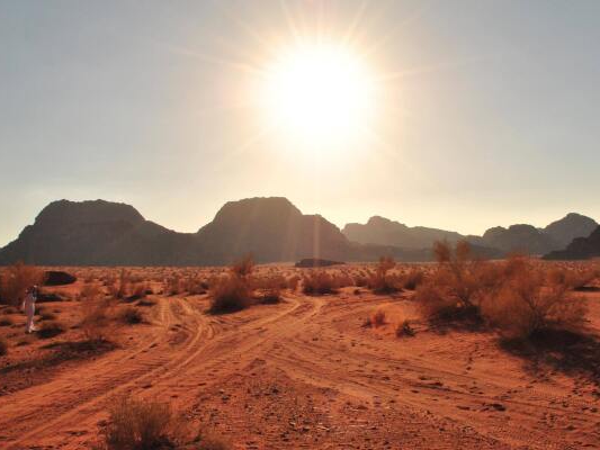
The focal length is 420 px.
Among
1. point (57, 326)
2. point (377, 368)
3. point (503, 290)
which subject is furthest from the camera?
point (57, 326)

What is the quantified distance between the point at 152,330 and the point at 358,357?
8495 mm

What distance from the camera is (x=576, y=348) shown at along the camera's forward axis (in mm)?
9952

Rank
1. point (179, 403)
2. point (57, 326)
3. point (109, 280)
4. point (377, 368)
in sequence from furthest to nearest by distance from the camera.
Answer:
1. point (109, 280)
2. point (57, 326)
3. point (377, 368)
4. point (179, 403)

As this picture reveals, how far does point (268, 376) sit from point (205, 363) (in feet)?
6.75

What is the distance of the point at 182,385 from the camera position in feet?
28.1

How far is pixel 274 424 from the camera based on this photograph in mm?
6439

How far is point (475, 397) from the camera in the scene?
7.43 meters

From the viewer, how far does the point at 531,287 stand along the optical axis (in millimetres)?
11577

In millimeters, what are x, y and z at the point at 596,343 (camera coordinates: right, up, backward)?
(7394, -2973, -10167)

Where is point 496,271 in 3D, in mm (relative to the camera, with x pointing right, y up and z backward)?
(8372, -1998, -17429)

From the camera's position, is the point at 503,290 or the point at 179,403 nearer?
the point at 179,403

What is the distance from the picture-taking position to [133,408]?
565 cm

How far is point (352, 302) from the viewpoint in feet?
78.4

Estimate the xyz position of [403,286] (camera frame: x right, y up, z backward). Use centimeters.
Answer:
(772, -459, -3075)

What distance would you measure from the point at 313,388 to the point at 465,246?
13119 mm

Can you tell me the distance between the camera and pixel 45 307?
21175mm

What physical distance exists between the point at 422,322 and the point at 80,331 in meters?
12.4

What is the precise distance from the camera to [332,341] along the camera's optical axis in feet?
43.1

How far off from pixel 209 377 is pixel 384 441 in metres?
4.71

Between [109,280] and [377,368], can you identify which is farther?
[109,280]

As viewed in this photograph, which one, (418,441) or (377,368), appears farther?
(377,368)

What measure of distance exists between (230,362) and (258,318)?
25.1 feet
